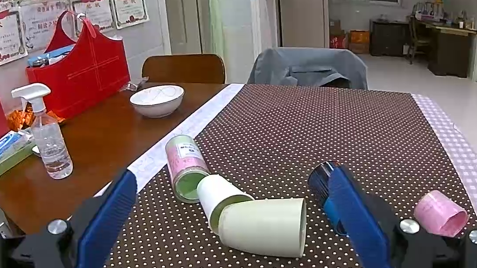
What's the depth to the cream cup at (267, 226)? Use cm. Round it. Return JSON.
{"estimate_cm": 28}

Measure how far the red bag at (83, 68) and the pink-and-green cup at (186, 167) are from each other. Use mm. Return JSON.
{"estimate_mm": 683}

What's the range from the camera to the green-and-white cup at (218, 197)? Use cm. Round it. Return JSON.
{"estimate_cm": 35}

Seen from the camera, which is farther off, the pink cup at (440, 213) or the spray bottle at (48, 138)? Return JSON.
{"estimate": "spray bottle"}

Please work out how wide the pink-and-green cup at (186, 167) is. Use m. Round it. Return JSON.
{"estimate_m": 0.06}

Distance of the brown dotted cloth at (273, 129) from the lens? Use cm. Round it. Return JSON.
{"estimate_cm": 65}

